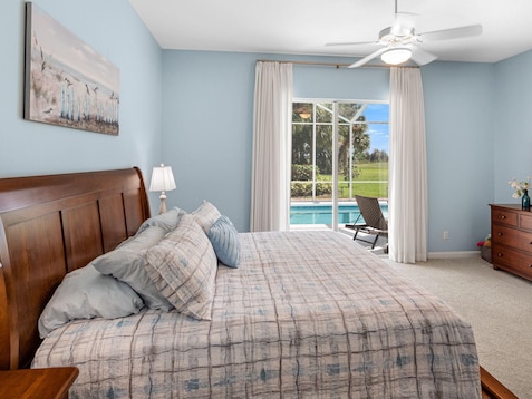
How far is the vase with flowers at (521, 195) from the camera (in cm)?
414.5
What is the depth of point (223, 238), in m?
2.123
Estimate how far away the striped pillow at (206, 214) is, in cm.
241.0
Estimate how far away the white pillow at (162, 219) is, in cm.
237.3
